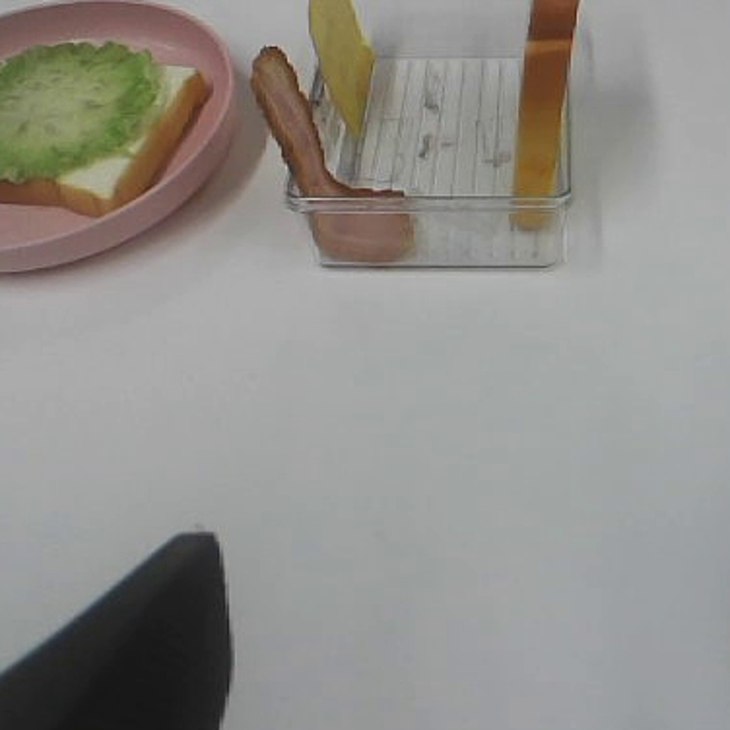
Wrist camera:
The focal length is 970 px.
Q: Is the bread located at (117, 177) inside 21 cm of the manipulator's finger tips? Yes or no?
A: no
